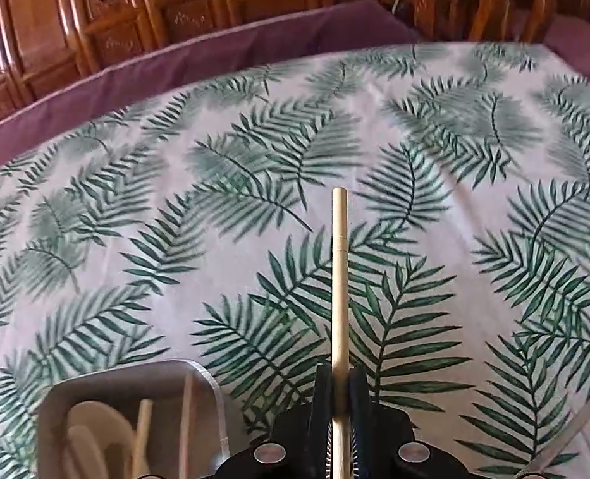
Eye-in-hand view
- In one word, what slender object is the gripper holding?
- Chopstick
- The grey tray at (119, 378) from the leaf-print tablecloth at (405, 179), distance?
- Close to 10.5 inches.
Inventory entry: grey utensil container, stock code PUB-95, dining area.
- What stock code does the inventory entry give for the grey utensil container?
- PUB-95
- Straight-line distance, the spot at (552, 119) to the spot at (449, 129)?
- ~5.6 inches
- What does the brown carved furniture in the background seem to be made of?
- It seems to be made of wood.
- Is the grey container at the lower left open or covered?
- Open
